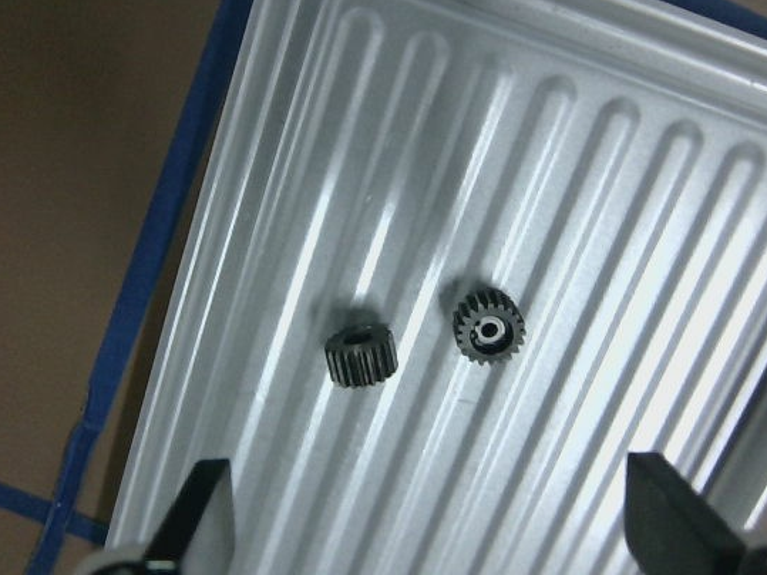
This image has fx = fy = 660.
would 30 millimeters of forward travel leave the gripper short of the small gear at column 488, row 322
Yes.

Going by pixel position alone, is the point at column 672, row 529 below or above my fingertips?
Below.

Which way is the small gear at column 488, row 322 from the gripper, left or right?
right

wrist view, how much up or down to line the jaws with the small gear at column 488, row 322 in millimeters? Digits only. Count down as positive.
-25

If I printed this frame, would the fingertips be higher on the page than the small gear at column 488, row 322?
No.

